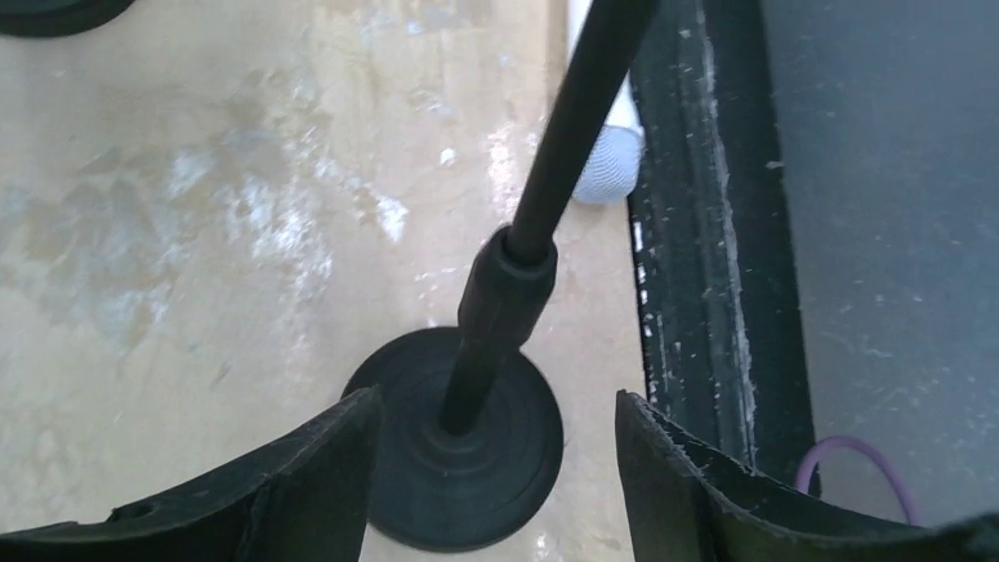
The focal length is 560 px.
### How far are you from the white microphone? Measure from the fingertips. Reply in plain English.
I'd put it at 18.5 cm.

